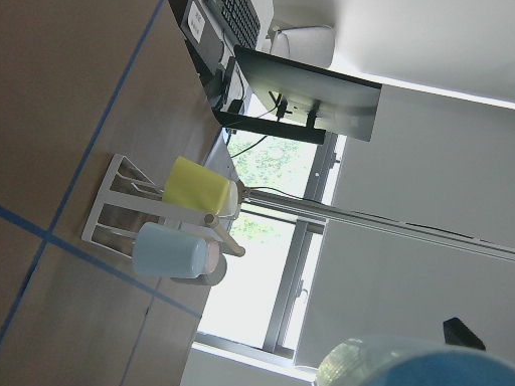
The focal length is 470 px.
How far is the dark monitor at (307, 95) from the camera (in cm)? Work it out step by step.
Actual size ~ 31.4 cm
Opposite edges: (247, 79), (375, 114)
Size in pixels = sqrt((375 - 247)**2 + (114 - 79)**2) = 133 px
Depth = focal length * actual size / size in pixels = 470 * 31.4 / 133 = 111.0 cm
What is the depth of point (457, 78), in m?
2.67
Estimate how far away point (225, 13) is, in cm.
119.8
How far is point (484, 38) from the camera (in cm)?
230.2
